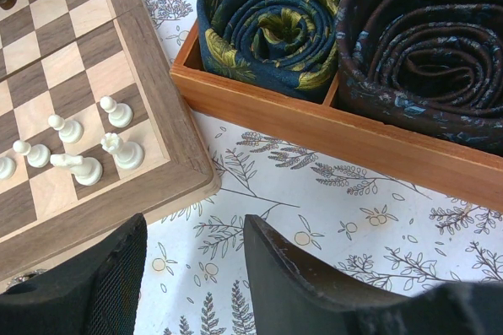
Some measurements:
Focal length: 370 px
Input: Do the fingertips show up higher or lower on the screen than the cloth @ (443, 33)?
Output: Lower
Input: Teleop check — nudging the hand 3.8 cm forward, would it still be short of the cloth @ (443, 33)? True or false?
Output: True
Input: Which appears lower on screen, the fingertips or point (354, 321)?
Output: Point (354, 321)
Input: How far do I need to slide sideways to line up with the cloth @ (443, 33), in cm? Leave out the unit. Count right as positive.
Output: +12.5
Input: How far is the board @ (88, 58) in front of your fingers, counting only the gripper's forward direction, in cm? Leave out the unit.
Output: 14.9
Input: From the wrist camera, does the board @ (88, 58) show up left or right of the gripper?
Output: left
